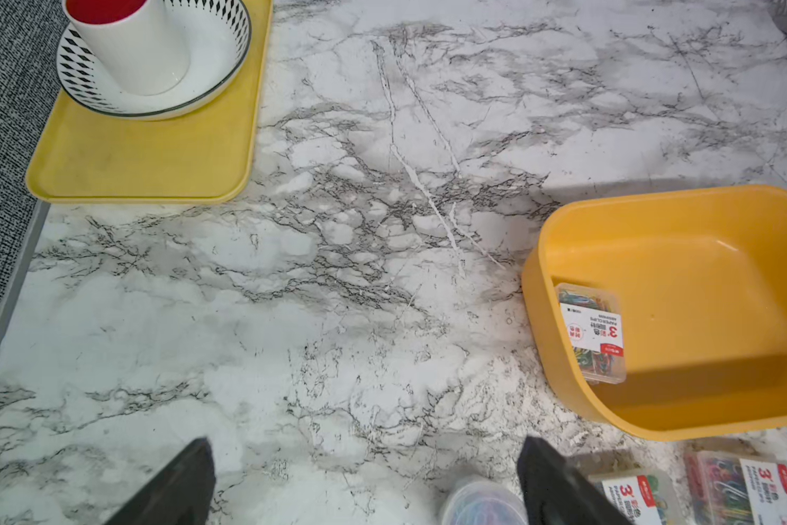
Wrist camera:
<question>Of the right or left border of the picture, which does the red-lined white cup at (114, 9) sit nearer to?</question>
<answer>left</answer>
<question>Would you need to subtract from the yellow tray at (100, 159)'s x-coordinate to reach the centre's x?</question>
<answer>no</answer>
